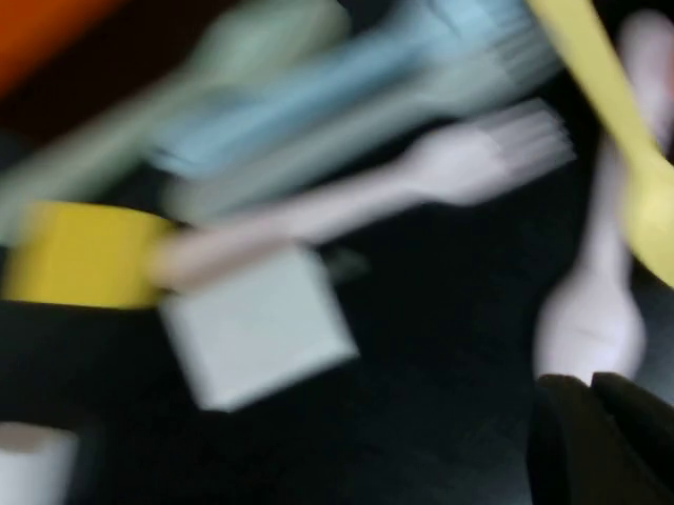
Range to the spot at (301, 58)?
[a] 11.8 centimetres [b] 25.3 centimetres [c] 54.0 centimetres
b
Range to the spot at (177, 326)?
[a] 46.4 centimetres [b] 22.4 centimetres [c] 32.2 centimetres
b
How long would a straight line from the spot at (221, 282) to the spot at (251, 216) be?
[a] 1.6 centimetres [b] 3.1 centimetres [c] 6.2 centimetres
b
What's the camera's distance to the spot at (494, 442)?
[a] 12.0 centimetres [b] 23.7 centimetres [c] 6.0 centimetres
b
